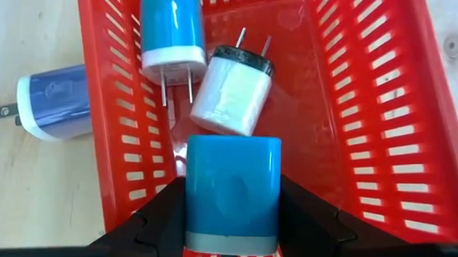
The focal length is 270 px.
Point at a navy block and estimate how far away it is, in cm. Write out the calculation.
Position in the image: (54, 101)
Opposite edges: (39, 74), (46, 140)
Span in the image = sqrt((46 - 39)**2 + (140 - 74)**2) = 66 px
Real span ~ 3.1 cm
Depth = focal length * real span / span in the image = 270 * 3.1 / 66 = 12.7 cm
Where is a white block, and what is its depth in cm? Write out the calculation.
Position in the image: (231, 89)
Opposite edges: (206, 71), (268, 95)
Span in the image = sqrt((268 - 206)**2 + (95 - 71)**2) = 66 px
Real span ~ 2.9 cm
Depth = focal length * real span / span in the image = 270 * 2.9 / 66 = 11.9 cm
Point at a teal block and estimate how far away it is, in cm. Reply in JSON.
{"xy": [232, 187], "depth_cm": 8.8}
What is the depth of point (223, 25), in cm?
14.7
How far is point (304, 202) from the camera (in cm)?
8.0
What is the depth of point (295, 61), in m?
0.143
